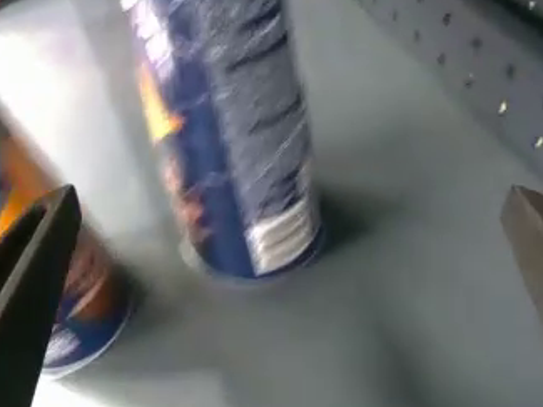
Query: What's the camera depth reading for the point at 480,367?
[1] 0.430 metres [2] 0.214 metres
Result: 2
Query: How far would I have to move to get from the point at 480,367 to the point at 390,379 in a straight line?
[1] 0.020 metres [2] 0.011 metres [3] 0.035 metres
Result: 3
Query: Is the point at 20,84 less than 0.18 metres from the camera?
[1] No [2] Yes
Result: 1
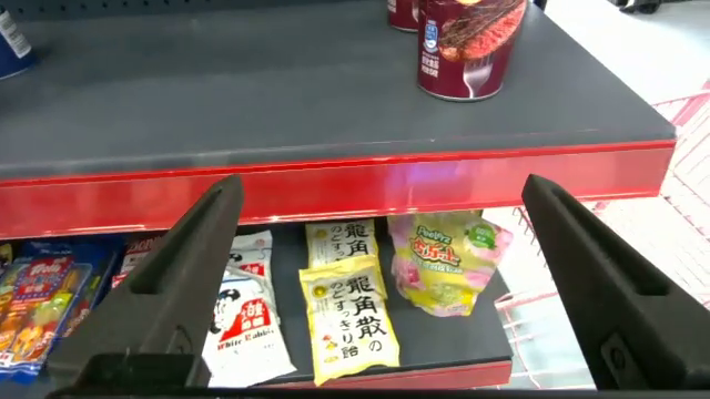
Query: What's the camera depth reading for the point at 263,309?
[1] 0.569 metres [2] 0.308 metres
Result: 1
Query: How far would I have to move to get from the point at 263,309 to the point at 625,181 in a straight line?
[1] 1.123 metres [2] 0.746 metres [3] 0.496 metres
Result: 3
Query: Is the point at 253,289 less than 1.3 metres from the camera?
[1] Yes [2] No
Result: 1
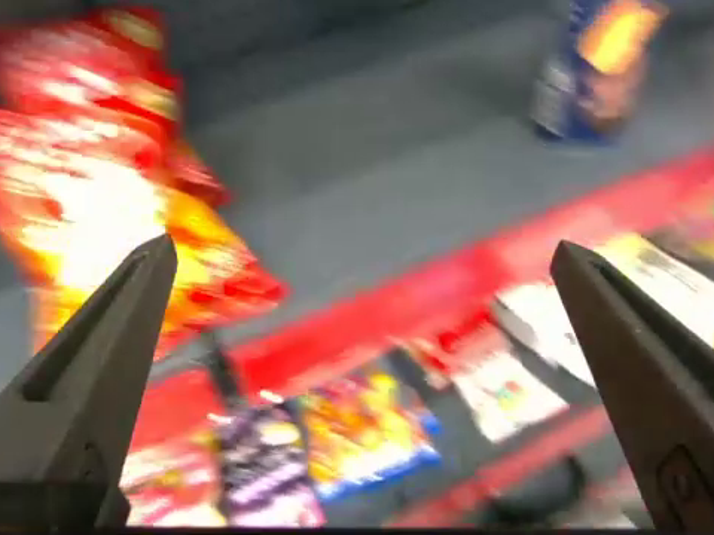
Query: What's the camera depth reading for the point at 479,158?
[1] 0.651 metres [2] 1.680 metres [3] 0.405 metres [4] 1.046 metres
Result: 3
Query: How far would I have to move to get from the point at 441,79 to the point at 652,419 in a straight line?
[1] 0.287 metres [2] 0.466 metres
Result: 2
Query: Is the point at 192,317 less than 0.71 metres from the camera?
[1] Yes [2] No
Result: 1
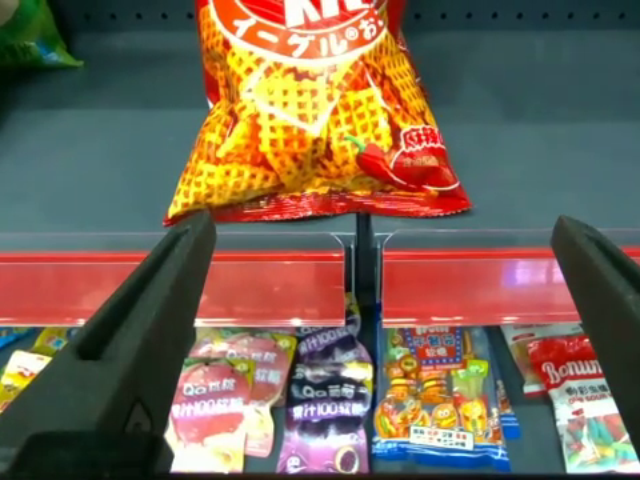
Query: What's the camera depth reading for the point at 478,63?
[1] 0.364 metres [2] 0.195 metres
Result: 1
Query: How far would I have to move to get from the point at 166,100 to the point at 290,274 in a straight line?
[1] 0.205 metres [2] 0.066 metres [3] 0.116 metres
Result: 1
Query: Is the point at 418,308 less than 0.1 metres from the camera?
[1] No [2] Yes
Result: 1
